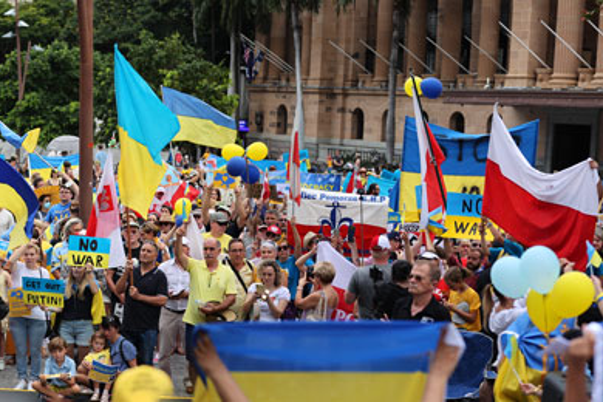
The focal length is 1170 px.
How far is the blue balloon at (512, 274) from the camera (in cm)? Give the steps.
Edges: (511, 255), (511, 298)
Physical span: about 26.5 cm
Span in the image = 298 - 255 = 43 px
Distance from the camera = focal length * physical span / span in the image = 1170 * 26.5 / 43 = 721.0 cm
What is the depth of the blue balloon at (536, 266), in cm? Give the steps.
Edges: (541, 245), (541, 293)
Physical span: about 28.3 cm
Span in the image = 293 - 245 = 48 px
Distance from the camera = focal length * physical span / span in the image = 1170 * 28.3 / 48 = 689.8 cm
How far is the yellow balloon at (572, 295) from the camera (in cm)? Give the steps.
Edges: (588, 275), (555, 313)
Physical span: about 29.9 cm
Span in the image = sqrt((588 - 555)^2 + (313 - 275)^2) = 50 px
Distance from the camera = focal length * physical span / span in the image = 1170 * 29.9 / 50 = 699.7 cm
